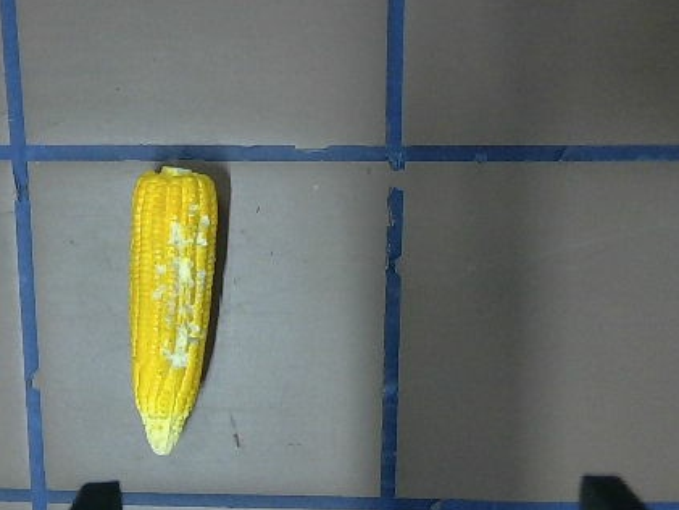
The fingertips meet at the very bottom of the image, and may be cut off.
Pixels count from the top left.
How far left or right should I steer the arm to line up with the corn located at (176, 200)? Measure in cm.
About 7.7 cm left.

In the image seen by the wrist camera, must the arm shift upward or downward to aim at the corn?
The gripper should go up.

